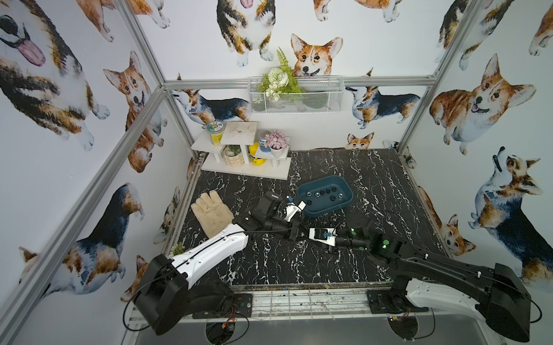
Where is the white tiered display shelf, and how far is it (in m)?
(239, 153), 1.108 m
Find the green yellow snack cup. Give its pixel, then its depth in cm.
(216, 128), 99.5 cm
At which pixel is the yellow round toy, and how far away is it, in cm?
(253, 148), 106.5 cm
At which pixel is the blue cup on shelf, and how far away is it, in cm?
(261, 134), 98.5 cm
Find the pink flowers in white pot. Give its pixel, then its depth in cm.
(276, 141), 91.5 cm
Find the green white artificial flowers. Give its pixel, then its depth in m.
(280, 79), 0.787 m
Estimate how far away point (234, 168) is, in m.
1.14
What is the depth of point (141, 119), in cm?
77.5
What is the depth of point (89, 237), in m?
0.59
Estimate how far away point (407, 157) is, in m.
1.23
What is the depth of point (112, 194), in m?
0.67
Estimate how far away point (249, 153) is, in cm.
110.7
